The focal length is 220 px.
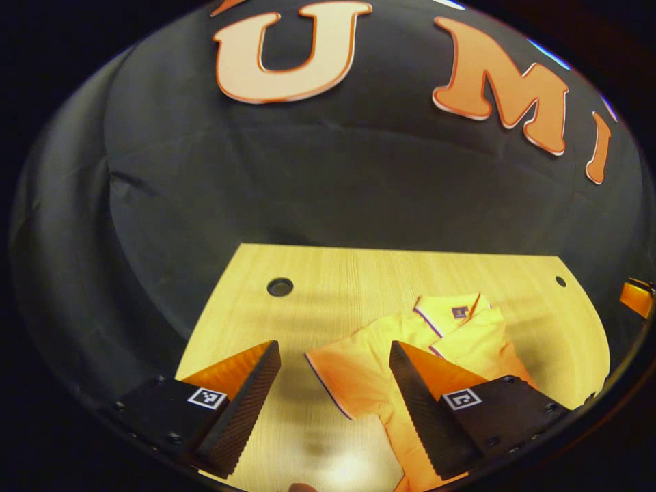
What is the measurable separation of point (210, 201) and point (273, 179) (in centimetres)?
17.2

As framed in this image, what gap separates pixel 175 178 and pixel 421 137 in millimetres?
523

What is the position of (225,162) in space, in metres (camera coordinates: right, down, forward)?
(-0.219, -0.202, 0.401)

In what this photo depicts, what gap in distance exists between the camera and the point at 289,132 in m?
0.350

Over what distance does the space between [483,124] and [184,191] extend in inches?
26.01

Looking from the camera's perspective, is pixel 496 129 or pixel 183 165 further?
pixel 183 165

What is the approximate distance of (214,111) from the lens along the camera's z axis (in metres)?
0.318

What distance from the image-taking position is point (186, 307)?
23.74 inches

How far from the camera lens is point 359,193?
17.05 inches

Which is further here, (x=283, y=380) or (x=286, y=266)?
(x=286, y=266)

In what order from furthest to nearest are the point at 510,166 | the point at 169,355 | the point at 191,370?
the point at 169,355 → the point at 510,166 → the point at 191,370

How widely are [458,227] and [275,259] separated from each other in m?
0.460

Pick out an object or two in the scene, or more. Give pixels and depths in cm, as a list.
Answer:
- wooden table (320, 288): 43.8 cm
- orange polo shirt (369, 369): 28.4 cm

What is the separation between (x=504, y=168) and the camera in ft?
1.072

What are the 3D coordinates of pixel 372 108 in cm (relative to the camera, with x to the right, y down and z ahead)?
(7.3, -26.9, 29.9)

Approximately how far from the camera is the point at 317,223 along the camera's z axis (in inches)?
19.65

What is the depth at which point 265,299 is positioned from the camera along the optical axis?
410 millimetres

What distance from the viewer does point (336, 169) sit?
1.305 ft
